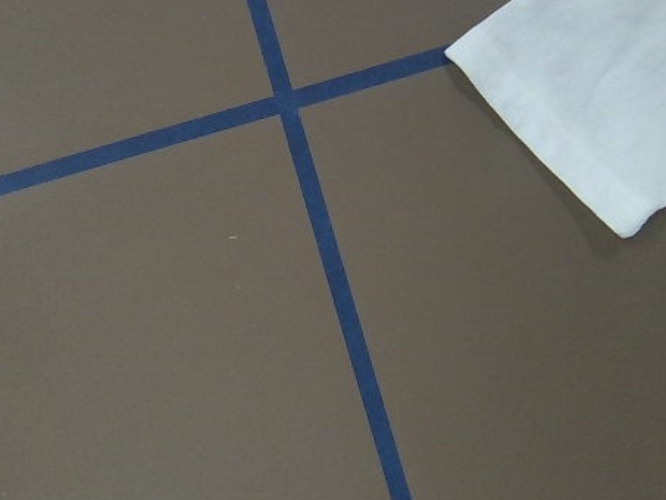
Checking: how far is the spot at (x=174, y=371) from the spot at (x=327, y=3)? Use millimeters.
203 mm
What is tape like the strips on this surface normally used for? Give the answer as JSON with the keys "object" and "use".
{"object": "tape", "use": "sticking things down, masking edges or marking out areas"}
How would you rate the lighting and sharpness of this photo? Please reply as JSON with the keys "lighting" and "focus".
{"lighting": "dim but even enough to see clearly", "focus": "slightly soft"}
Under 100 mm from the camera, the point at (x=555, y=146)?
no
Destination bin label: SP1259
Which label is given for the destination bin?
The destination bin's label is SP1259.
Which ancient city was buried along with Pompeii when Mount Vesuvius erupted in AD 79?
Herculaneum was also buried by the eruption of Mount Vesuvius in AD 79.
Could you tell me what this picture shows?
A brown surface is crossed by two strips of blue tape, with part of a white cloth lying at the upper right.
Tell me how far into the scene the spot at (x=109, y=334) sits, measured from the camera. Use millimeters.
346 mm
